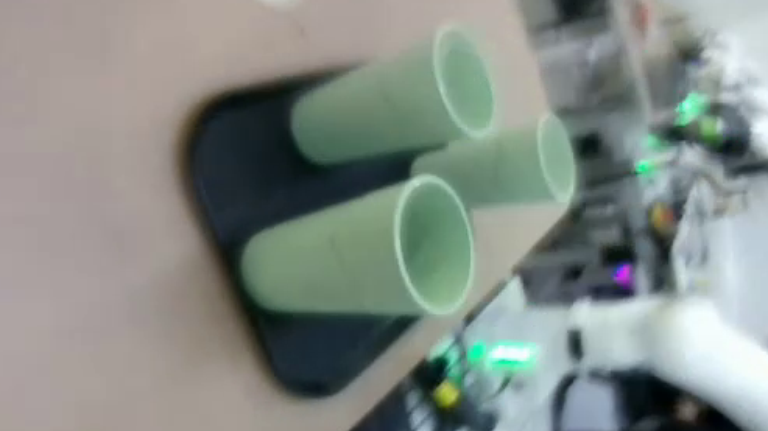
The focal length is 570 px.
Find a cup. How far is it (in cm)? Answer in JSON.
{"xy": [390, 252], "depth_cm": 32.2}
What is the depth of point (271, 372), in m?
0.443
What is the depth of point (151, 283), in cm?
36.7
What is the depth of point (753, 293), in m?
1.915
